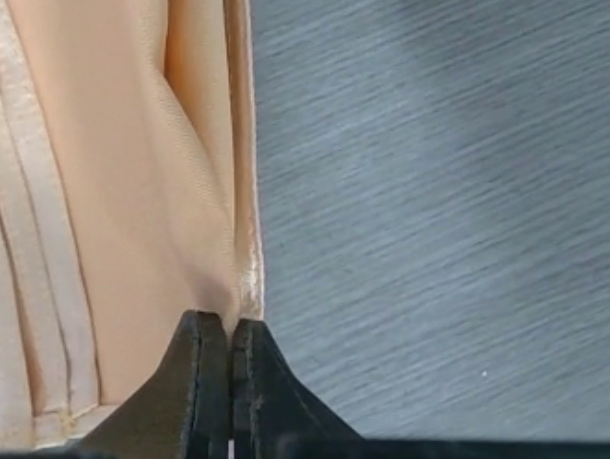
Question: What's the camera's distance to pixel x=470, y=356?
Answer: 23.6 centimeters

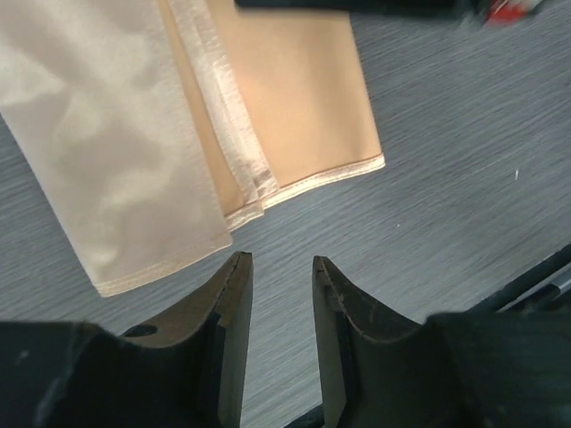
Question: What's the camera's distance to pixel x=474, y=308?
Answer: 30.6 centimeters

